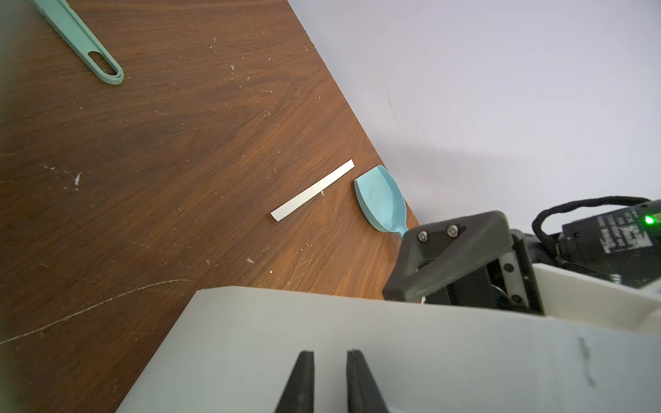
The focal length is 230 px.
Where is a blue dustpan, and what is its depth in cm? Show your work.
Pixel: (379, 197)
Opposite edges: (367, 172), (397, 232)
Apparent span = √((397 − 367)² + (232 − 172)²) = 67 px
Real span ≈ 13.6 cm
Depth = focal length × real span ÷ apparent span = 230 × 13.6 ÷ 67 = 46.7 cm
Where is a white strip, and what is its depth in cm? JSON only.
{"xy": [304, 197], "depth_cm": 35.5}
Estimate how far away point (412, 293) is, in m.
0.116
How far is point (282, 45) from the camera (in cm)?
40.8
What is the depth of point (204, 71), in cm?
29.2
